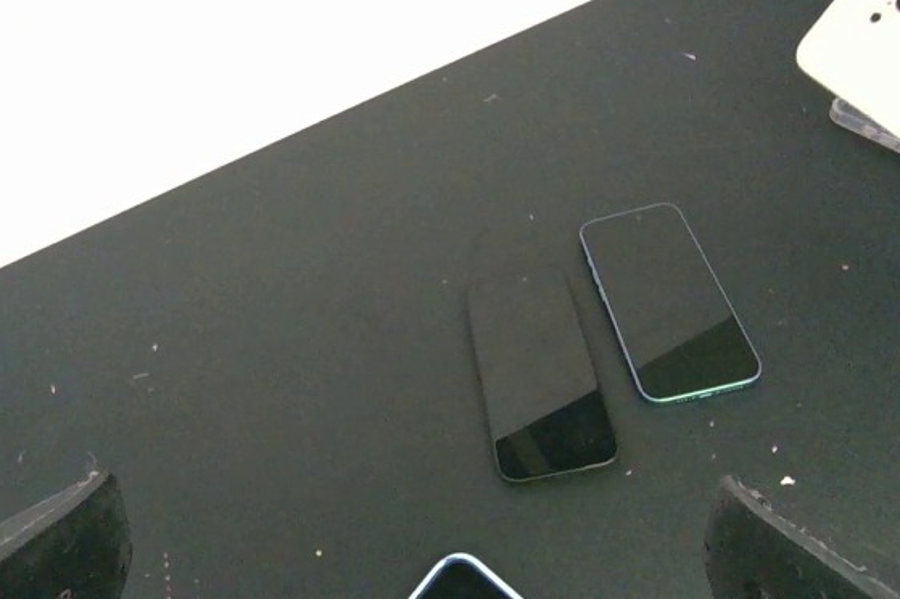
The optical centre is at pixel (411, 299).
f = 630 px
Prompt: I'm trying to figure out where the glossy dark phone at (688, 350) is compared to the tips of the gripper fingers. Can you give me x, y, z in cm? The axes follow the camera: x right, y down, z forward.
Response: 16.6, -0.3, 28.2

